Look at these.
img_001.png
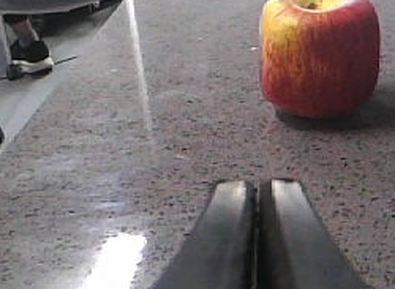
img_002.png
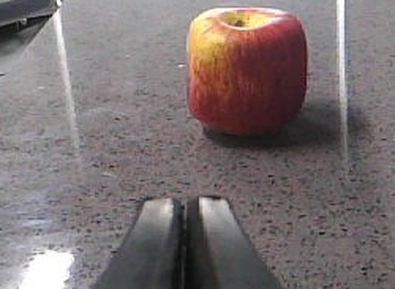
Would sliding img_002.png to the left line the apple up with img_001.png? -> no
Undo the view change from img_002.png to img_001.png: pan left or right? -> right
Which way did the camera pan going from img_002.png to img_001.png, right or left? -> left
